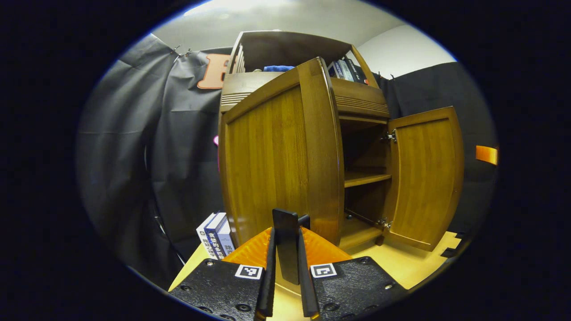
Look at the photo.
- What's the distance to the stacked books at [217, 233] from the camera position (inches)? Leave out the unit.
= 12.1
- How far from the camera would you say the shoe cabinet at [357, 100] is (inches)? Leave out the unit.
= 14.1
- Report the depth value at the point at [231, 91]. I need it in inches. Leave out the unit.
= 11.9
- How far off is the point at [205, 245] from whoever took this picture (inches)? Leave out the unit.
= 12.4
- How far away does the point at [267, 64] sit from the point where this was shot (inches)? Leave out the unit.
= 24.6
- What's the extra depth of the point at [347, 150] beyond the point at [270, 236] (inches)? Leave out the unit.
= 22.1
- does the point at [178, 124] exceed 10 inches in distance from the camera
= Yes.
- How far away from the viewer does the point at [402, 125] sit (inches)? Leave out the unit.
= 12.8
